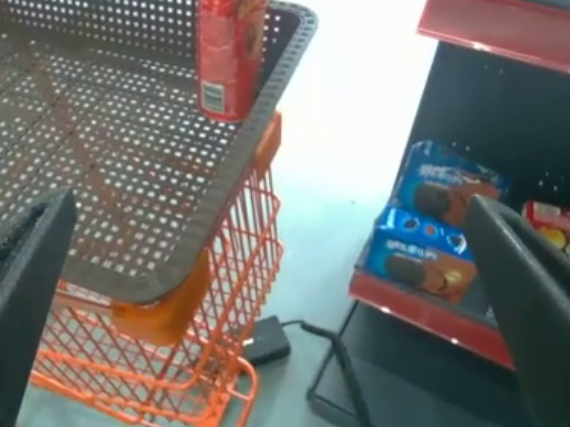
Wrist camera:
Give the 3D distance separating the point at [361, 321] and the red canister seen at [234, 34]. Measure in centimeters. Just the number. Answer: 83.4
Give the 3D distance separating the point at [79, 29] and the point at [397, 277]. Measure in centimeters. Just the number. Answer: 50.7
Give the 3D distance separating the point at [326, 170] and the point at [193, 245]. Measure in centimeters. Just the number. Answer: 124.8
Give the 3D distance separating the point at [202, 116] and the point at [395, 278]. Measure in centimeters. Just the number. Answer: 36.4
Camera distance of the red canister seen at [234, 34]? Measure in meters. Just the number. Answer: 0.424
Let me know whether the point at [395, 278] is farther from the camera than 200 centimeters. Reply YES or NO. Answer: NO
